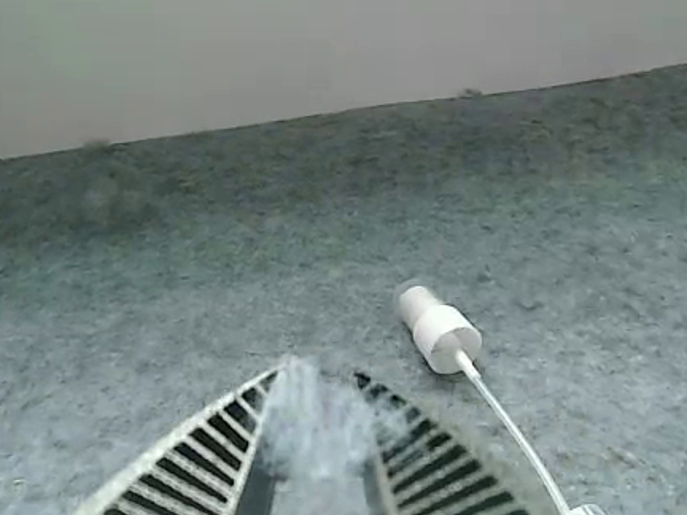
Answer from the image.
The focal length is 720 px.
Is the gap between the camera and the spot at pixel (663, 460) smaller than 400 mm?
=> Yes.
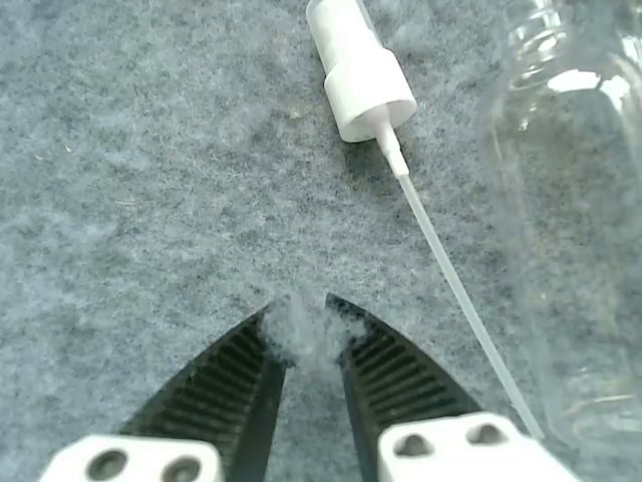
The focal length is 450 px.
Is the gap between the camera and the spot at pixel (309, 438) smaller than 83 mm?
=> No.
